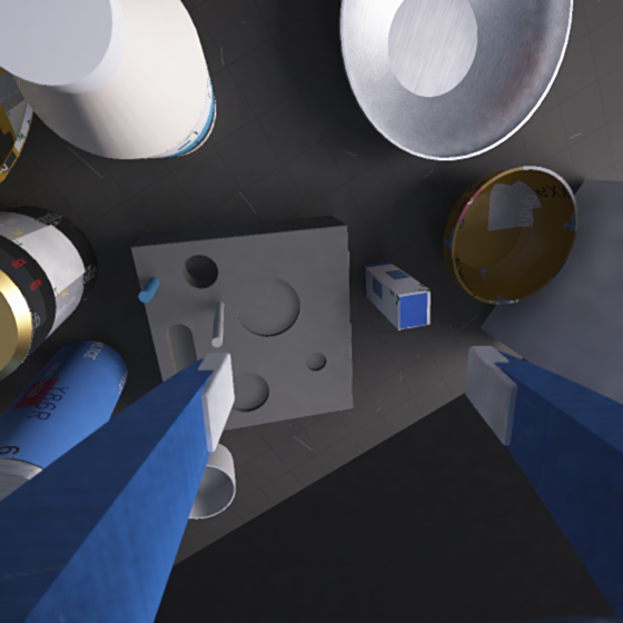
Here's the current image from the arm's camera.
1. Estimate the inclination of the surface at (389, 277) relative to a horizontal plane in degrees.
90°
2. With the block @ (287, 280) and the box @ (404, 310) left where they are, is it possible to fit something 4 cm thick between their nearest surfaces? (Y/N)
N
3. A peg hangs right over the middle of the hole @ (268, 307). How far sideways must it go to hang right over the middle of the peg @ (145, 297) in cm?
7 cm
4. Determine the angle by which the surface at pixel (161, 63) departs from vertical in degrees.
26°
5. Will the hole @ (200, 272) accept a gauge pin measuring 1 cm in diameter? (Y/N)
Y
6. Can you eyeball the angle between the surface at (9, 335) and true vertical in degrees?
90°
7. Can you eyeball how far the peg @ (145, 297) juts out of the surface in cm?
3 cm
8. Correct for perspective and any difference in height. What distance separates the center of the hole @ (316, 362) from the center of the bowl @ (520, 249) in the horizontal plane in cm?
17 cm
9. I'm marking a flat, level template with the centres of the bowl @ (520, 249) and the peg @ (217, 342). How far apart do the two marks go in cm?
21 cm
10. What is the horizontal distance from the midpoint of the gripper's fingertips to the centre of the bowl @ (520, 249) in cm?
17 cm
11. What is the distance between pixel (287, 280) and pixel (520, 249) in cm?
20 cm
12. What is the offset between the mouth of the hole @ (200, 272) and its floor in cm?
2 cm
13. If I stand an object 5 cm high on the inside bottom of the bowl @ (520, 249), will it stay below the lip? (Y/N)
N
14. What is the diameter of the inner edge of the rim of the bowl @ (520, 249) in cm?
10 cm
